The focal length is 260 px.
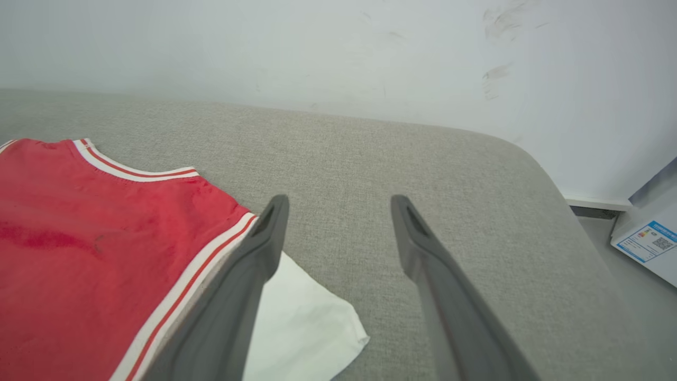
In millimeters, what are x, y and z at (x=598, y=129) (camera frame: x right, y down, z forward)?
(567, -126, 536)

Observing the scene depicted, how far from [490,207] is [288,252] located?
0.207 meters

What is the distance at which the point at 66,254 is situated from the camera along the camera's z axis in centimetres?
16.7

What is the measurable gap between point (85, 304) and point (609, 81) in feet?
2.602

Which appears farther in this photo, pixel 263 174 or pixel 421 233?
pixel 263 174

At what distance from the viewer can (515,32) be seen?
42.4cm

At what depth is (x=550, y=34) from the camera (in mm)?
420

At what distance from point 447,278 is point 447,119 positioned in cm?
55.2

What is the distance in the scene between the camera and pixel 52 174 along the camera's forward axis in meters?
0.239

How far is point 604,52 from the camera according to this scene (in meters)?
0.428

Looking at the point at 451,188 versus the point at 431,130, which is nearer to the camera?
the point at 451,188

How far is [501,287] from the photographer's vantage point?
20.3cm

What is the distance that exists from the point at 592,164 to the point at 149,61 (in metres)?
1.043

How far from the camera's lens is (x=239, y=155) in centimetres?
28.2

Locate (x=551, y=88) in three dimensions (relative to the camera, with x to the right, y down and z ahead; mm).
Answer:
(414, -193, 485)

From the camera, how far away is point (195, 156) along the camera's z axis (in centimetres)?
27.4

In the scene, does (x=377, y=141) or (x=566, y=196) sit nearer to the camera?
(x=377, y=141)
